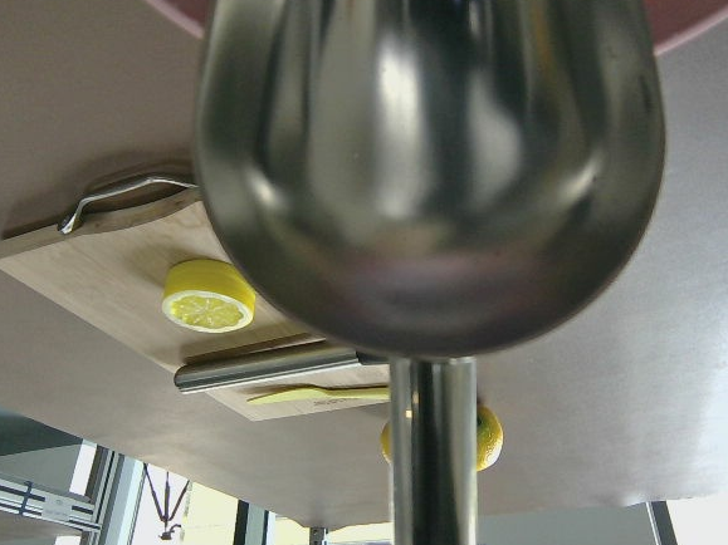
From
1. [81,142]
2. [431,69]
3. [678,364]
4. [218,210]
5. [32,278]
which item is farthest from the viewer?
[678,364]

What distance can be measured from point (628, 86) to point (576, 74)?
1.2cm

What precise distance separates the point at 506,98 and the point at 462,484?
0.068m

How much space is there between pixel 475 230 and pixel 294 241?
3.3cm

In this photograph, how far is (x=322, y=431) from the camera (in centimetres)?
70.9

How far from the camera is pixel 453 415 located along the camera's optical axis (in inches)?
4.13

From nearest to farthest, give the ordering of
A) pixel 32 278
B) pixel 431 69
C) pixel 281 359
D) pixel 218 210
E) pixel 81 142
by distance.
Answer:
1. pixel 431 69
2. pixel 218 210
3. pixel 81 142
4. pixel 32 278
5. pixel 281 359

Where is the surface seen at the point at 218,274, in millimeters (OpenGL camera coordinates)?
(-93, -1, -373)

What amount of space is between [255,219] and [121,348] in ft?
1.514

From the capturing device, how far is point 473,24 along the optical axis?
0.307 feet

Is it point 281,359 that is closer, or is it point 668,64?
point 668,64

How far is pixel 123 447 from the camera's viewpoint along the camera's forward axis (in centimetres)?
76.5

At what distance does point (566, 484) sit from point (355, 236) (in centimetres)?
94.1

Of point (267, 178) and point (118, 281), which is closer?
point (267, 178)

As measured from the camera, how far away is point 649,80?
0.105 metres

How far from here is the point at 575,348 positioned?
1.696 feet

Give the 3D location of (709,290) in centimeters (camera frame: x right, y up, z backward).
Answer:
(26.2, -1.4, -43.5)

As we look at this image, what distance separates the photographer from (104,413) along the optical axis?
66.2cm

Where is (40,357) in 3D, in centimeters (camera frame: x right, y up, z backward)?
(-29.5, -7.7, -53.9)

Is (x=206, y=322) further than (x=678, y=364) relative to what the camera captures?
No

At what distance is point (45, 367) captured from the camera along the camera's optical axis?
0.557 metres

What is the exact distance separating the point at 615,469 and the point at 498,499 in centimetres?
23.3

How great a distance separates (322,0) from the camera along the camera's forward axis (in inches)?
3.84
